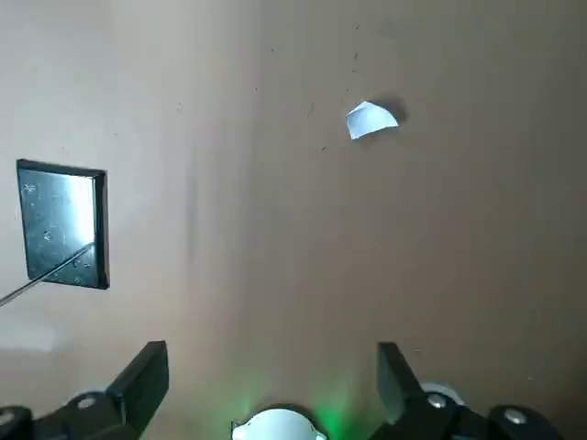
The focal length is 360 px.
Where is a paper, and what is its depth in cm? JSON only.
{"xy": [370, 118], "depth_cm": 51.4}
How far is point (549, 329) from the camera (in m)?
0.63
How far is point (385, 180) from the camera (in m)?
0.55
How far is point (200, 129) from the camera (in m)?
0.53
